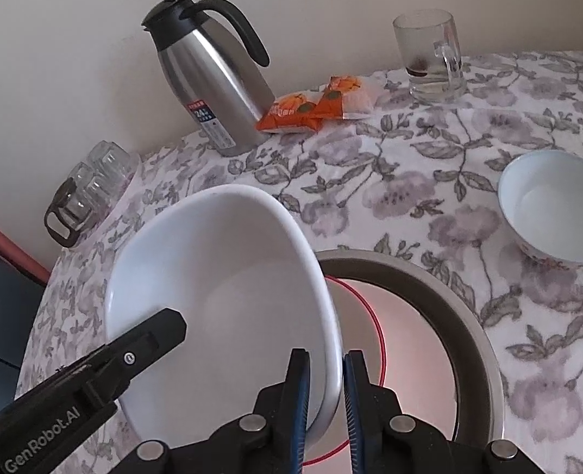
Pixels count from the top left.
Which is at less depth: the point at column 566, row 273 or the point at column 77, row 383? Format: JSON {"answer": "point at column 77, row 383"}
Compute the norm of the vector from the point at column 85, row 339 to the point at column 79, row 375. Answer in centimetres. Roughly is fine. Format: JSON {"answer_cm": 47}
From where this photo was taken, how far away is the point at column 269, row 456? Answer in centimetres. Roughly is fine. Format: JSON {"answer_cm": 7}
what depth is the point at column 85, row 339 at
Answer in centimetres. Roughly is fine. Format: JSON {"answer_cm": 46}
